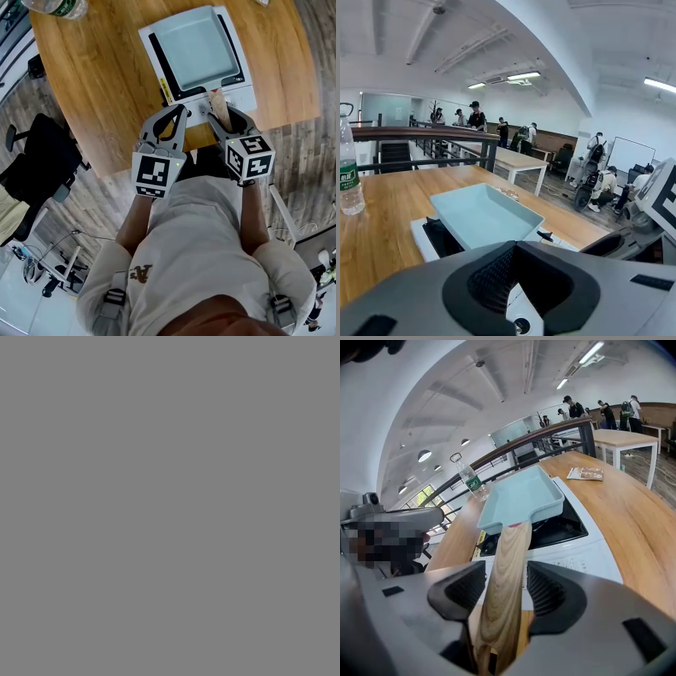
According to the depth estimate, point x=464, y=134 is 1.0m from the camera.
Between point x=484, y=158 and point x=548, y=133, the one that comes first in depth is point x=484, y=158.
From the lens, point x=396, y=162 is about 0.7m away.
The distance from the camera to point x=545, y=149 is 4.6m.
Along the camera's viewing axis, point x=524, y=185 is 2.7m out.
